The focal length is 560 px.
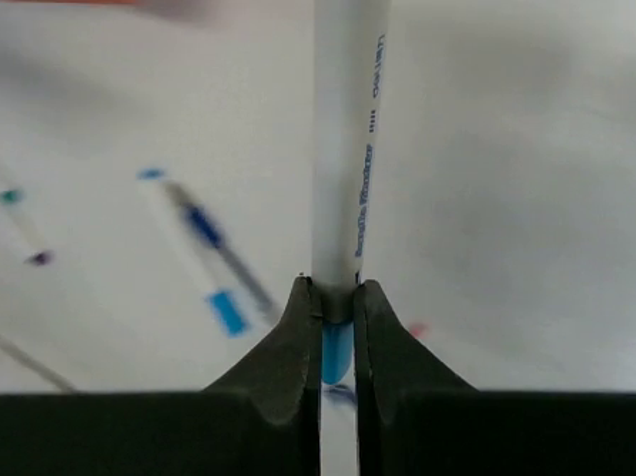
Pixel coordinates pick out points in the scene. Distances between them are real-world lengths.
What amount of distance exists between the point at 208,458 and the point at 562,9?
240mm

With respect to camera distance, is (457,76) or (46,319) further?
(46,319)

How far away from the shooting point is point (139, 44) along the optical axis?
34.4 cm

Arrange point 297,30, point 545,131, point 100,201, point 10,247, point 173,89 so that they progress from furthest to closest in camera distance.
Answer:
point 10,247, point 100,201, point 173,89, point 297,30, point 545,131

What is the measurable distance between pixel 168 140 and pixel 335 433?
206 millimetres

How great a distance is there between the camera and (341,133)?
0.329 ft

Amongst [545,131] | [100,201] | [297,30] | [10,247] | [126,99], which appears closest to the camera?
[545,131]

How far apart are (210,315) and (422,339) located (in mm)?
145

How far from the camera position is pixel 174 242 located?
0.370 m

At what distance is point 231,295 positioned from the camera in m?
0.357

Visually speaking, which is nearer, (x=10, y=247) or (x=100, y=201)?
(x=100, y=201)

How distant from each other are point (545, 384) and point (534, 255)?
0.212ft

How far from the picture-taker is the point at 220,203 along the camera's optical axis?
1.125 feet

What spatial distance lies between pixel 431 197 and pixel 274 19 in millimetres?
125

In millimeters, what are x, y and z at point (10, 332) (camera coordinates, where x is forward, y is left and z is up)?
(498, 263, -81)

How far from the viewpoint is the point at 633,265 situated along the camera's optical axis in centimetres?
23.4

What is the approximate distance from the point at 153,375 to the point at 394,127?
0.260 m

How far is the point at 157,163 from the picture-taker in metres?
0.361

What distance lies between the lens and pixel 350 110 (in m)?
0.097

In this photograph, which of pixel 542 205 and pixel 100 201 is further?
pixel 100 201

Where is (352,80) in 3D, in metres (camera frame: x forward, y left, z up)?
(0.093, -0.006, 0.027)

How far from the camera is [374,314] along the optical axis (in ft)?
0.381

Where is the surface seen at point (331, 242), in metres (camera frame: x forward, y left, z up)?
(0.120, -0.003, -0.001)
